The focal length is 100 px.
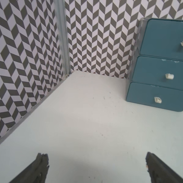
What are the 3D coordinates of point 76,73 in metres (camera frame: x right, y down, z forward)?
(-0.076, -0.085, 0.534)

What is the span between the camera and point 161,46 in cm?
26.2

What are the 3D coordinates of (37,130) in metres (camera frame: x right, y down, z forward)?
(-0.144, 0.098, 0.267)

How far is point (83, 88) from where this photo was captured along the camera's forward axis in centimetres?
43.1

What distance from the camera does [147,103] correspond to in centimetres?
35.5

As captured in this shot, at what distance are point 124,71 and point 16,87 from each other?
462 mm

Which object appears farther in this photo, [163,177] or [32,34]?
[32,34]

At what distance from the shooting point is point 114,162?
21.4 centimetres

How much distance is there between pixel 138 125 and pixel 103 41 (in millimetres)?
368

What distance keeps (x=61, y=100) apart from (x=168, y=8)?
48.2cm

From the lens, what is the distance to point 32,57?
14.48 inches

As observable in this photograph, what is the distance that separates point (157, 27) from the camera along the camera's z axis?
0.807 ft

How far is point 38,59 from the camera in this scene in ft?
1.297

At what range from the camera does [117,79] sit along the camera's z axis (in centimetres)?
50.4

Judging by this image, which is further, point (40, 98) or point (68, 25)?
point (68, 25)

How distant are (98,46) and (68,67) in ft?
0.628

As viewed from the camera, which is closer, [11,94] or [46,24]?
[11,94]

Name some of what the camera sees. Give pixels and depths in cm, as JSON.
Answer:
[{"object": "closed drawer", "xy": [171, 76], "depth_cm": 28.2}, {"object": "tabletop", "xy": [95, 120], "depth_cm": 29.9}]
